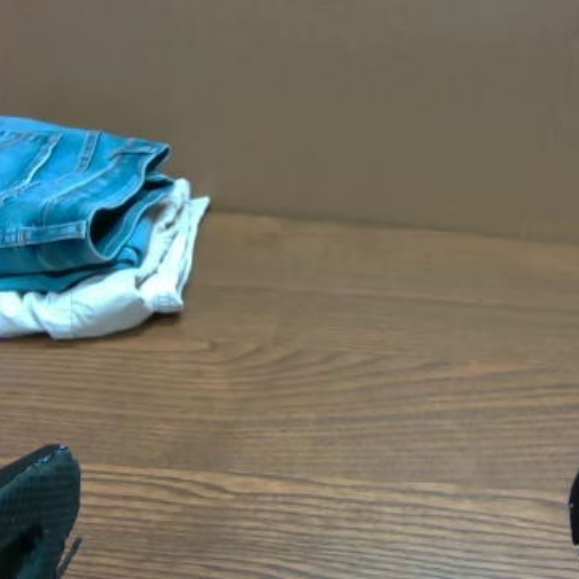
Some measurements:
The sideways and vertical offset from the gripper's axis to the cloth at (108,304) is 16.0 cm left and 10.2 cm down.
